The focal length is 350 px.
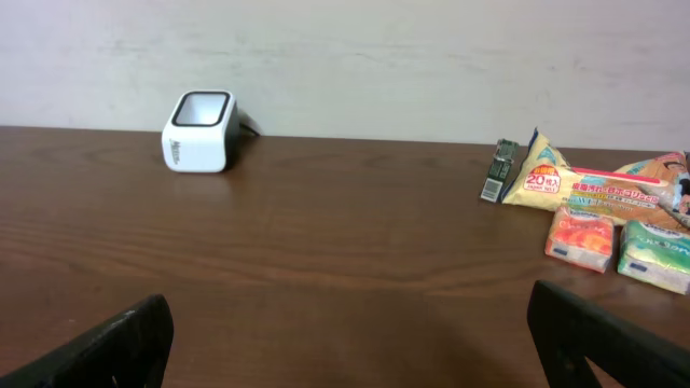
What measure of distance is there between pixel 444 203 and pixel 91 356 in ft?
1.38

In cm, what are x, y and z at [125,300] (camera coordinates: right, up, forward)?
(-19.2, -9.6, 30.8)

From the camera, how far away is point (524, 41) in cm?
49.6

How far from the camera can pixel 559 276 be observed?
0.34 meters

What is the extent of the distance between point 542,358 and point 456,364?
0.646ft

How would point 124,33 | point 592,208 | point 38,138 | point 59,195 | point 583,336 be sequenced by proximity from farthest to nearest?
point 38,138
point 124,33
point 59,195
point 592,208
point 583,336

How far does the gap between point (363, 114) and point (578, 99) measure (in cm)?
33.4

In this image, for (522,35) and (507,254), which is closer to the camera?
(507,254)

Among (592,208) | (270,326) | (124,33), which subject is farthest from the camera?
(124,33)

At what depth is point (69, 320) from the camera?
28.8 centimetres

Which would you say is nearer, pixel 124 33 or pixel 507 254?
pixel 507 254

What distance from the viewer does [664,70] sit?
0.51 meters

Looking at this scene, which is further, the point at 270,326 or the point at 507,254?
the point at 507,254

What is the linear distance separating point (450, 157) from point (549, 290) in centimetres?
49.4

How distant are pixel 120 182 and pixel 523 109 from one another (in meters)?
0.61

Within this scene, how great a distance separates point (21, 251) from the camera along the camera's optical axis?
1.174 ft

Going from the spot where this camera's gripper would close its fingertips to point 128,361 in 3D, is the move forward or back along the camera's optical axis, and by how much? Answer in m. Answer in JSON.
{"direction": "back", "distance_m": 0.018}

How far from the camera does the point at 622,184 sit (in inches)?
14.99

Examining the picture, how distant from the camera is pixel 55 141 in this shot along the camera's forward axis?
1.939ft

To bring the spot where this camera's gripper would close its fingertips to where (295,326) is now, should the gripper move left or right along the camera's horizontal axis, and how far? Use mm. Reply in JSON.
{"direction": "left", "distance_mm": 38}

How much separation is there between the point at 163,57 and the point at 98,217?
276mm

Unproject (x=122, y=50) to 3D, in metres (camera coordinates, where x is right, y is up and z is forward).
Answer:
(-0.345, 0.224, 0.545)

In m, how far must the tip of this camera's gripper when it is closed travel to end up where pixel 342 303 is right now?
0.22

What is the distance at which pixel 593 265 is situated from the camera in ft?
1.11

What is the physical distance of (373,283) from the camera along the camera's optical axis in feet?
1.08

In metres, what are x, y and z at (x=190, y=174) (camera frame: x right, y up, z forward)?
(-0.217, 0.026, 0.500)

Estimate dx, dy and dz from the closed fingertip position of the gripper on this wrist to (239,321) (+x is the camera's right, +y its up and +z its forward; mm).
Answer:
(-85, -73, 196)
